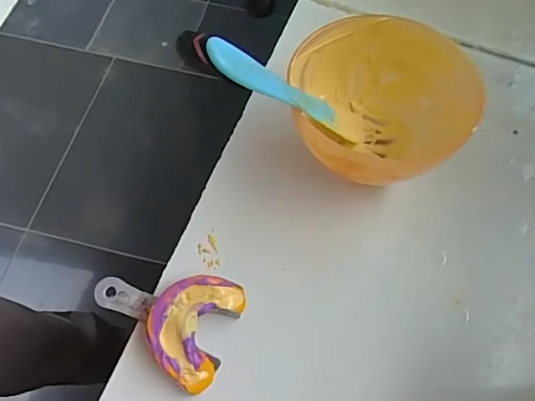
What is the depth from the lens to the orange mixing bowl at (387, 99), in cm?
35.0
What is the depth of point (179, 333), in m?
0.307
